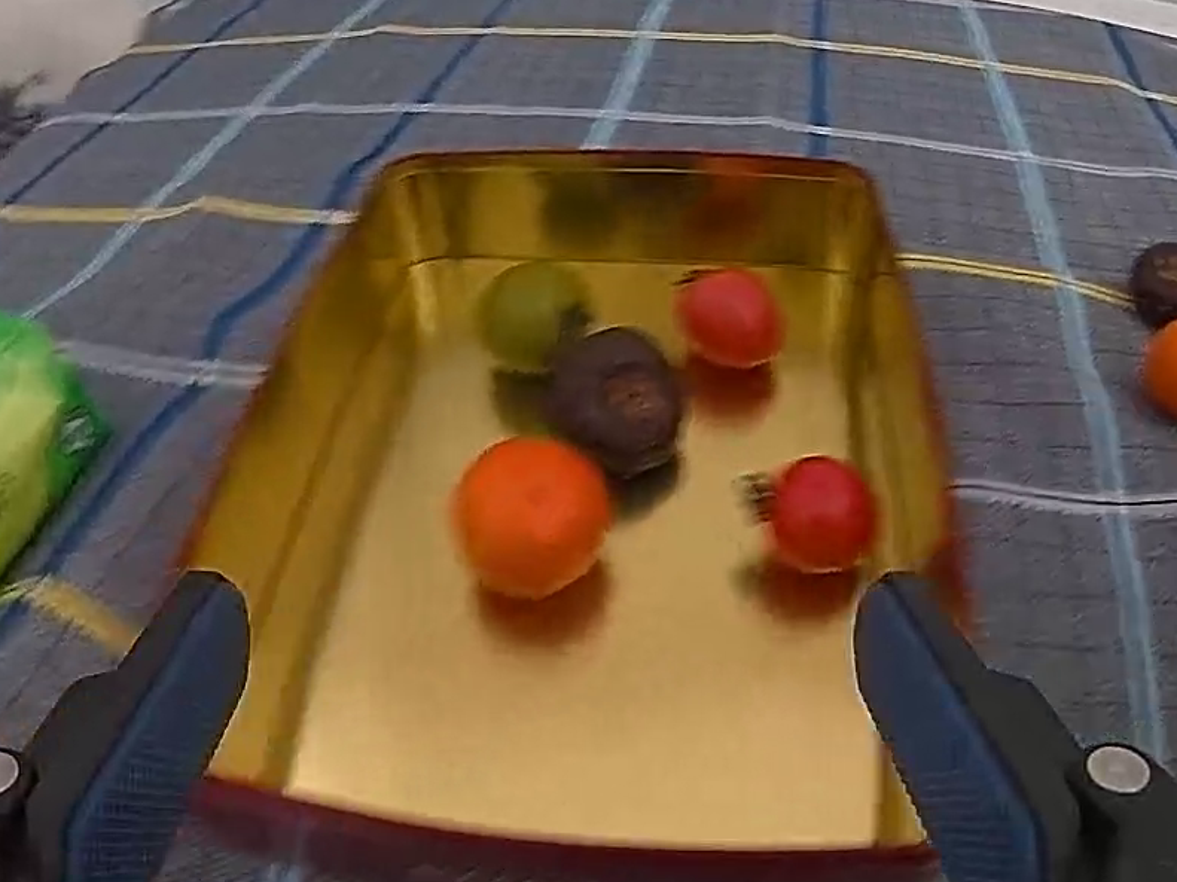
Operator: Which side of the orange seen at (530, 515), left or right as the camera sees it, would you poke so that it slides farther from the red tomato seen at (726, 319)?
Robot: right
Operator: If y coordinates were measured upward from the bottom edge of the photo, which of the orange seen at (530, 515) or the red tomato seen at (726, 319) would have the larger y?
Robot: the red tomato
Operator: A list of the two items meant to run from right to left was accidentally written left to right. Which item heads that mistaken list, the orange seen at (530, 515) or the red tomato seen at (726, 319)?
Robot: the orange
